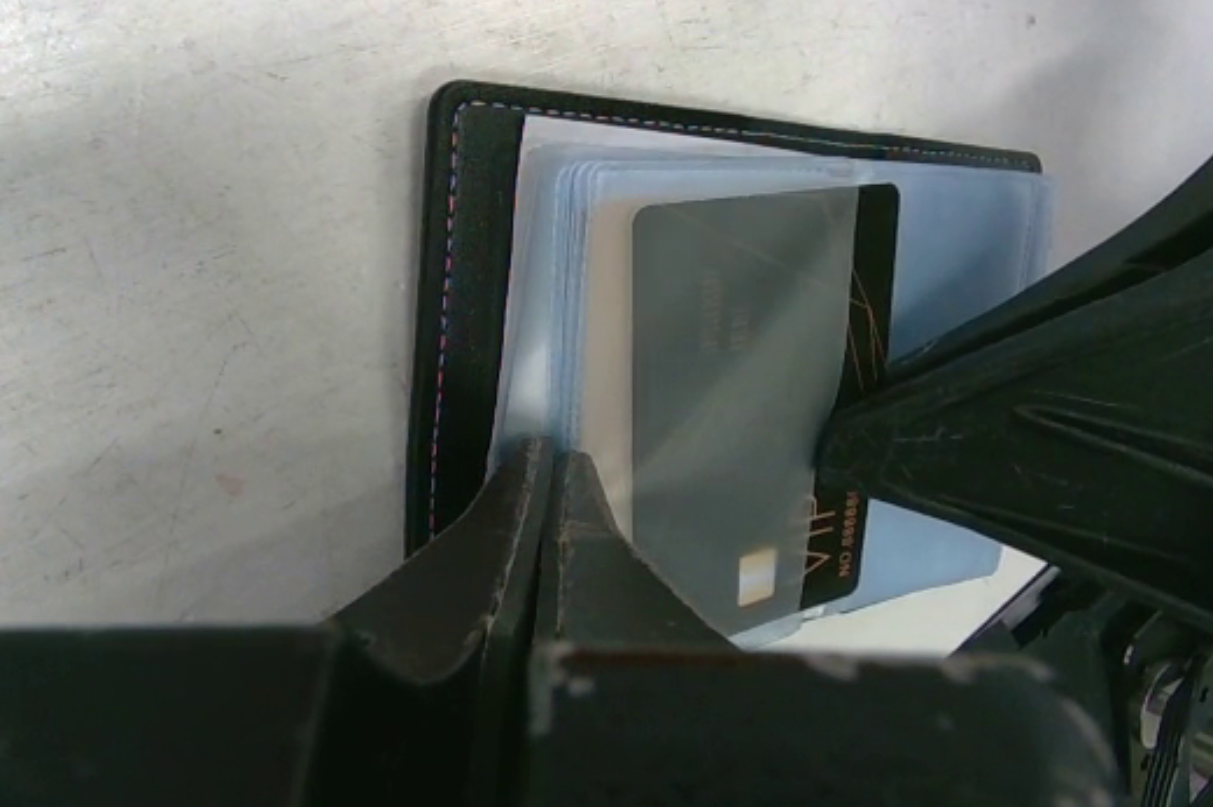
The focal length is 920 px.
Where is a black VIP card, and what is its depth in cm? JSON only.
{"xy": [761, 292], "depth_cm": 16.1}
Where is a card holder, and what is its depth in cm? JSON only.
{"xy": [477, 120], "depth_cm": 13.6}
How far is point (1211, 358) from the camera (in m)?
0.143
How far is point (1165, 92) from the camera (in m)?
0.249
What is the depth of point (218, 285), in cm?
12.4
